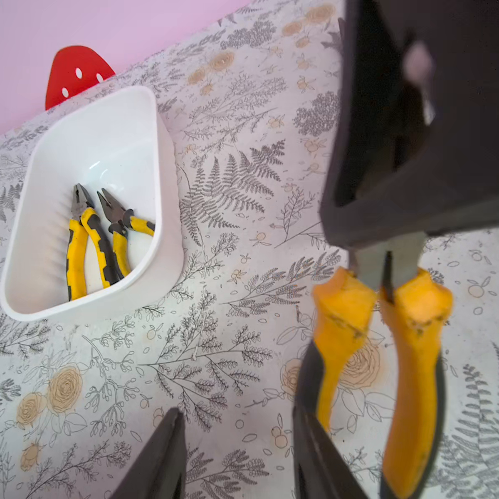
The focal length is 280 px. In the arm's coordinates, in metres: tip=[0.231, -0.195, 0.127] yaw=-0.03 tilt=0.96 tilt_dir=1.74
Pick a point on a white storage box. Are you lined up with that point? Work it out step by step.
White storage box: at (100, 302)
Where the gripper would land, going straight down: (294, 411)
Gap right in the image ~ -0.140 m
Gap up in the image ~ 0.072 m
Image right, in the arm's axes = (cos(yaw), sin(yaw)) = (cos(-0.03), sin(-0.03)) = (1.000, -0.030)
Image up, in the arm's axes = (-sin(yaw), cos(yaw)) = (0.030, 1.000)
Move = gap right * image right + gap up * image up = -0.140 * (1.000, -0.030) + 0.072 * (0.030, 1.000) = (-0.138, 0.076) m
Target = tip + move = (0.231, -0.195) + (-0.138, 0.076) = (0.093, -0.119) m
Distance to move = sqrt((-0.138)**2 + 0.076**2) = 0.158 m
Lined up (within 0.02 m)? 0.158 >= 0.02, so no
